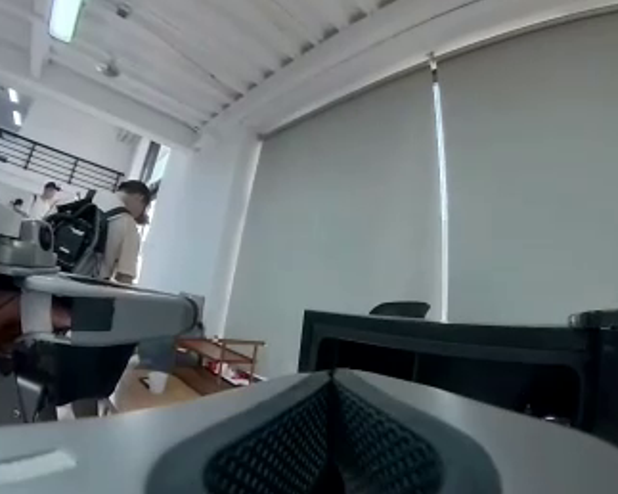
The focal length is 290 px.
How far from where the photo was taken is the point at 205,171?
2841mm

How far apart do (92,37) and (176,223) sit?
196.7cm

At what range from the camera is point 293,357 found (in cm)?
179.6

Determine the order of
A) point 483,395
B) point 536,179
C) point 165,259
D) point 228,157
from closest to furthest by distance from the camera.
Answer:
point 483,395 < point 536,179 < point 228,157 < point 165,259

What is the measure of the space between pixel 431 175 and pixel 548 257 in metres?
0.686

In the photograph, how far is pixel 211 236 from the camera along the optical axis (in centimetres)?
245.2

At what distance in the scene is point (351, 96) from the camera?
6.186 ft

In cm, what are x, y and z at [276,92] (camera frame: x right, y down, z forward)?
(-27.3, -121.5, 212.5)

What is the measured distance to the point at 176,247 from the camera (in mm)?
2925

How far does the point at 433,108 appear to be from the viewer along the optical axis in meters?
1.420

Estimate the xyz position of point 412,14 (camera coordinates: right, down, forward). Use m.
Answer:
(0.566, -1.321, 1.301)

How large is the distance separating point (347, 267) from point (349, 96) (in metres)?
1.209

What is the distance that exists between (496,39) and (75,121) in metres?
8.219

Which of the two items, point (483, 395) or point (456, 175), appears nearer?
point (483, 395)

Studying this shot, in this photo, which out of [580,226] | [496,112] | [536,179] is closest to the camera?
[580,226]

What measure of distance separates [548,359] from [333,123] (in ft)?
6.579

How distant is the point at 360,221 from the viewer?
1631 millimetres

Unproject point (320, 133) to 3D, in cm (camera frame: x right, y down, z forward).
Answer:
(7.6, -83.3, 202.8)

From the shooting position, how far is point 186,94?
250.0 cm

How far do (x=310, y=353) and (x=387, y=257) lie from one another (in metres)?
1.148

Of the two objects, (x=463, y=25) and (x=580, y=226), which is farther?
(x=463, y=25)

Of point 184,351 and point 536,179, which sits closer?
point 536,179

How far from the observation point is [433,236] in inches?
51.98
